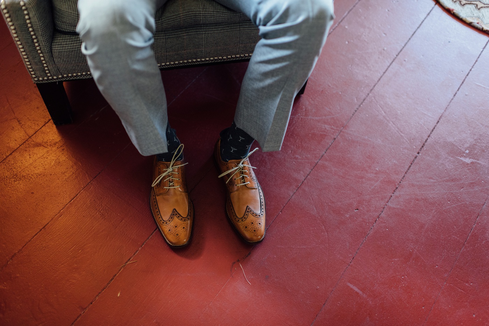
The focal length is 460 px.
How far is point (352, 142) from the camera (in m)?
1.357
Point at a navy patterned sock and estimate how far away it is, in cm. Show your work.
Position in the image: (234, 143)
Edges: (227, 161), (239, 128)
Size in pixels = √((239 - 227)² + (161 - 128)²) = 35 px
Physical size ≈ 8.8 cm
Depth = focal length · physical size / size in pixels = 460 · 8.8 / 35 = 115.7 cm
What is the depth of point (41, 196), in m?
1.186
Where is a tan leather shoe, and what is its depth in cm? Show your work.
Position in the image: (172, 201)
Edges: (175, 151), (177, 246)
Size in pixels = √((177 - 175)² + (246 - 151)²) = 95 px
Physical size ≈ 24.2 cm
Depth = focal length · physical size / size in pixels = 460 · 24.2 / 95 = 117.2 cm
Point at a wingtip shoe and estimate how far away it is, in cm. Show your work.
Position in the image: (242, 197)
Edges: (220, 139), (256, 243)
Size in pixels = √((256 - 220)² + (243 - 139)²) = 110 px
Physical size ≈ 28.3 cm
Depth = focal length · physical size / size in pixels = 460 · 28.3 / 110 = 118.3 cm
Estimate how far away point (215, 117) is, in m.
1.354
